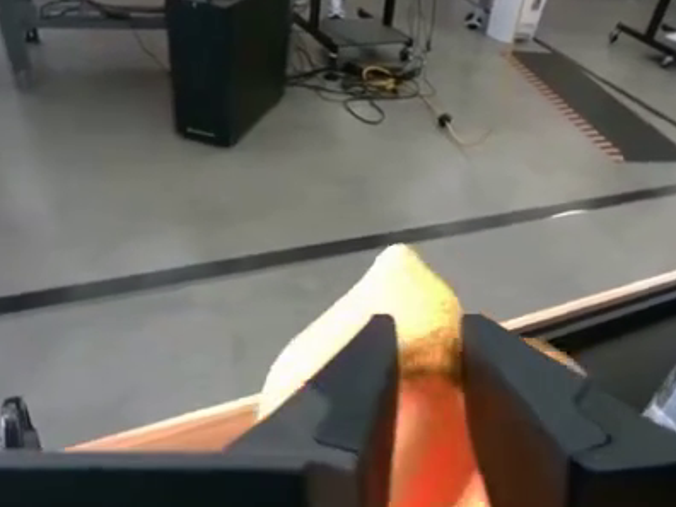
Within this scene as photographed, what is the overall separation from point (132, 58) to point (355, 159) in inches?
55.75

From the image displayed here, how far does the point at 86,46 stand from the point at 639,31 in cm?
403.1

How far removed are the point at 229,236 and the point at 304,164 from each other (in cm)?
55.7

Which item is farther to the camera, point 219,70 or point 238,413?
point 219,70

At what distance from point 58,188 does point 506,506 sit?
2.194 m

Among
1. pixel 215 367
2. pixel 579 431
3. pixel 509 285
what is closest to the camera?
pixel 579 431

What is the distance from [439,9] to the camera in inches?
168.54

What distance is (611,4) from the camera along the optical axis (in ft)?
16.547

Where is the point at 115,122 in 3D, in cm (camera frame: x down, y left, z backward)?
(-56.1, 94.2, -241.2)

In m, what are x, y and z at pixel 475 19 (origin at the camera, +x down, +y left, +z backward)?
(-1.763, -1.038, -4.053)

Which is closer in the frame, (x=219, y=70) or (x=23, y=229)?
(x=23, y=229)

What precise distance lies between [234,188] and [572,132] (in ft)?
5.965

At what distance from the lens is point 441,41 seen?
3.682 m

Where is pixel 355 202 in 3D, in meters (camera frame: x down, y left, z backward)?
(-0.197, -0.073, -2.121)

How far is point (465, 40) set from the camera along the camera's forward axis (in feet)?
12.379

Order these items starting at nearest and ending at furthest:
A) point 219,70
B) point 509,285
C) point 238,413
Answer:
point 238,413 → point 509,285 → point 219,70

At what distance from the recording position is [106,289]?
65.06 inches

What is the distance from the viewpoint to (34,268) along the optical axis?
5.550ft

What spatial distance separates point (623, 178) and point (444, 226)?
1.076 m

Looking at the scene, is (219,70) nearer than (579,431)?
No

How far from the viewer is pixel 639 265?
1.974 m

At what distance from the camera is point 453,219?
2.091 metres

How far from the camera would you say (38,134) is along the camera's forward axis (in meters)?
2.280
